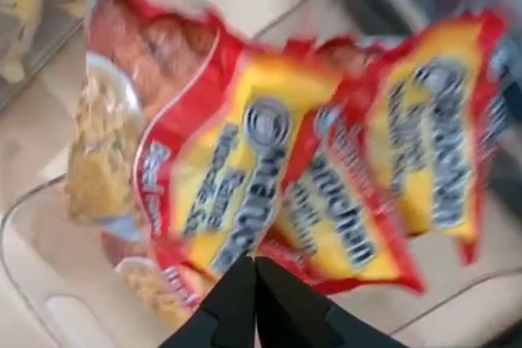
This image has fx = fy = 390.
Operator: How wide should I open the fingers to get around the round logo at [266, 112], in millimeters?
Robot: 18 millimeters.
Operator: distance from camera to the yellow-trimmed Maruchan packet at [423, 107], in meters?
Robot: 0.196 meters.
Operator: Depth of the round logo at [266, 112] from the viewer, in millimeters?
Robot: 146 millimeters.
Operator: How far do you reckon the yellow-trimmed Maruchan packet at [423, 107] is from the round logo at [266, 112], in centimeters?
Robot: 10.1 centimeters.
